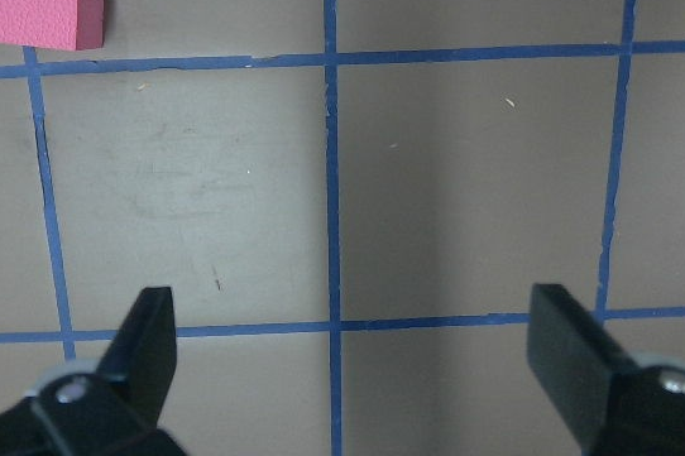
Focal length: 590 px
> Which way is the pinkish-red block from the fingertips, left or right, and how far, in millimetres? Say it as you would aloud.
left: one hundred ninety-eight millimetres
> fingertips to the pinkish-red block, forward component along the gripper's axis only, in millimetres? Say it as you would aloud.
two hundred sixty-eight millimetres
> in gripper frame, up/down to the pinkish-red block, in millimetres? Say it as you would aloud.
up: eighty-six millimetres
